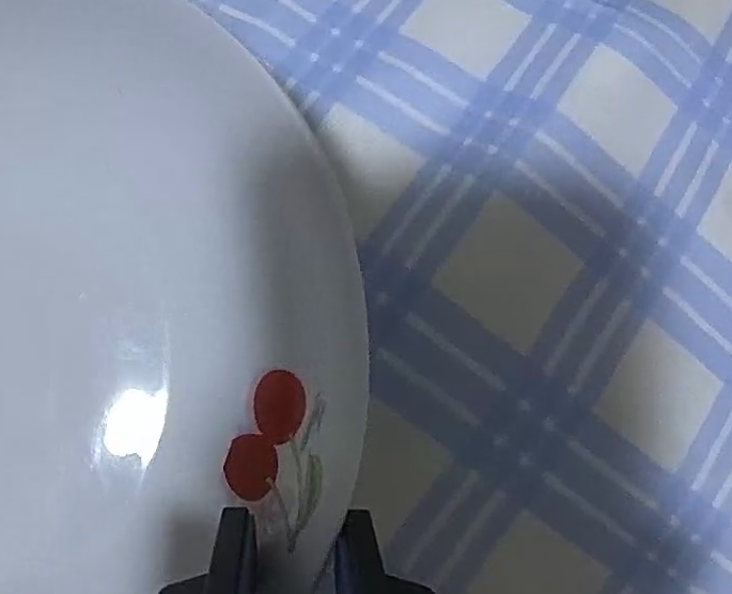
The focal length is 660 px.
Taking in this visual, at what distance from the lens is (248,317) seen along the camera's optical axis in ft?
0.434

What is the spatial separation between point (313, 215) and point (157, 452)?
61 mm

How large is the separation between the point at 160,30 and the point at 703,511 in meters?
0.170

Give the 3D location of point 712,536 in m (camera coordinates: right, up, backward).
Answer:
(0.089, -0.057, -0.142)

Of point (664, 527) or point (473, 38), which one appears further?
point (473, 38)

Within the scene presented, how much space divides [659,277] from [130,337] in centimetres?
13.0

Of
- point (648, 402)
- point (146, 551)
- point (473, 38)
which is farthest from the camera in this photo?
point (473, 38)

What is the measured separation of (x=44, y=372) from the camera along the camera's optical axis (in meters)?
0.139

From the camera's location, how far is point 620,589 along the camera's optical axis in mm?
140

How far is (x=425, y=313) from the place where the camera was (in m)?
0.155

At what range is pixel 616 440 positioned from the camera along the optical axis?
0.149 metres

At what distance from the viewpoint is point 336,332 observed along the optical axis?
0.123 m

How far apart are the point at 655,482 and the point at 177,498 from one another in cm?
11.2

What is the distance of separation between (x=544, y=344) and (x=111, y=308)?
0.332ft

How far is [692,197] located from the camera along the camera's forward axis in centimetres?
16.3

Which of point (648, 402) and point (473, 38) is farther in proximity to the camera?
point (473, 38)

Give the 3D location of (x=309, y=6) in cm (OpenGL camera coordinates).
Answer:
(-1.5, 8.4, -17.8)

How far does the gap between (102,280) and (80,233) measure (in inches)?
0.50

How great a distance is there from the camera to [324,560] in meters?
0.107

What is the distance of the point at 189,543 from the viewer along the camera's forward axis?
0.413 ft

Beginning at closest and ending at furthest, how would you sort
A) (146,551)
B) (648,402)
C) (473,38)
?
(146,551) → (648,402) → (473,38)

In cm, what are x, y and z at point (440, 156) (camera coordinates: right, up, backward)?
(1.9, 3.6, -16.5)
